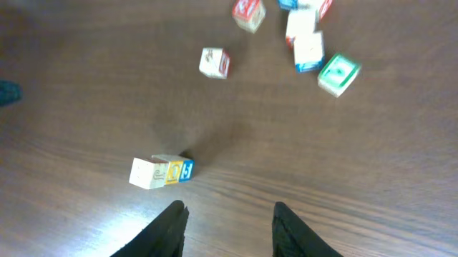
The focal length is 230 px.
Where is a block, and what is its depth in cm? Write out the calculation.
Position in the image: (339, 72)
Edges: (326, 64), (350, 83)
Apparent span = √((350 - 326)² + (83 - 64)²) = 31 px
Real span ≈ 3.3 cm
Depth = focal length · real span / apparent span = 230 · 3.3 / 31 = 24.5 cm
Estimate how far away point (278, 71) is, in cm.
31.2
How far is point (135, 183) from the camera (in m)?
0.266
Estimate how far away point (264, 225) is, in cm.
29.4
